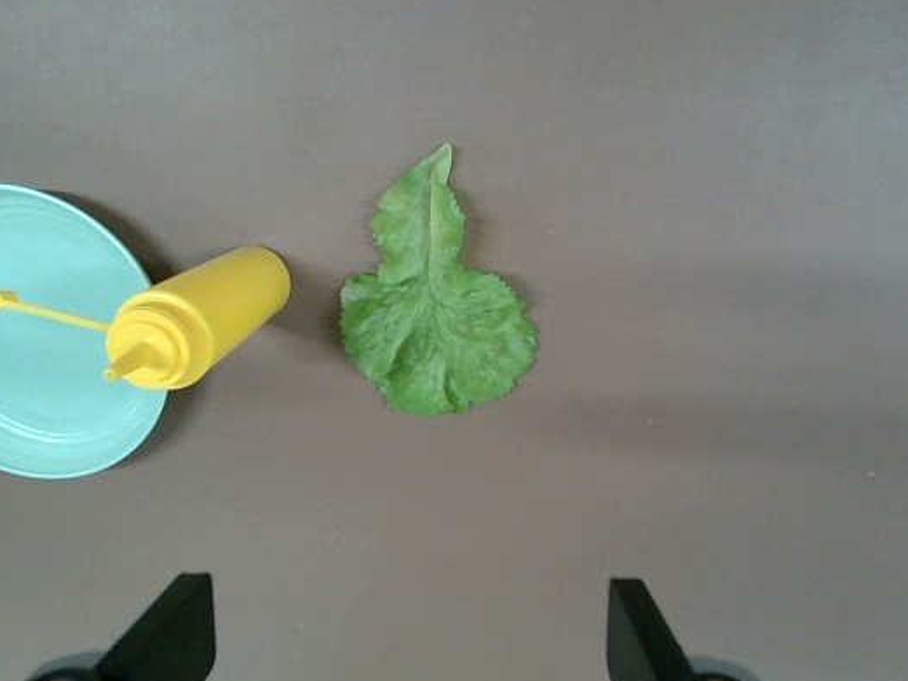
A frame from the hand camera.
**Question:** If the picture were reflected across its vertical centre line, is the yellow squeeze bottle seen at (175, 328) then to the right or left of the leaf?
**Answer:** right

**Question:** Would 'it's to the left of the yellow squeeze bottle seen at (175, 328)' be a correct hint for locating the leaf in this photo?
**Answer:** no

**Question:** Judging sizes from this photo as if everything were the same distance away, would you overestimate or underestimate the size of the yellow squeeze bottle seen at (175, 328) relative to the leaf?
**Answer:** overestimate

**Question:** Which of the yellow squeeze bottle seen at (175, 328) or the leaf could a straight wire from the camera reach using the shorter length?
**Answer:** the yellow squeeze bottle

